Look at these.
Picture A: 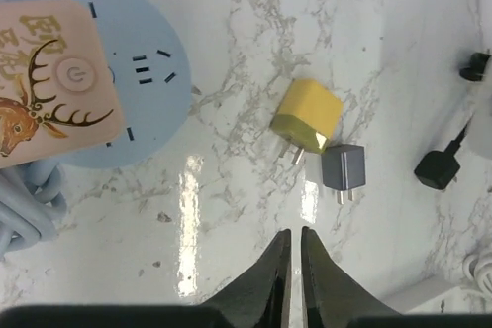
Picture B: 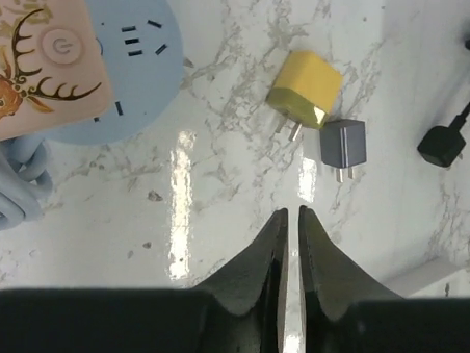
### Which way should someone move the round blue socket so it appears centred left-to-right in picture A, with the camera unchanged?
right

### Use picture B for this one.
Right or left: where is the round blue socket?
left

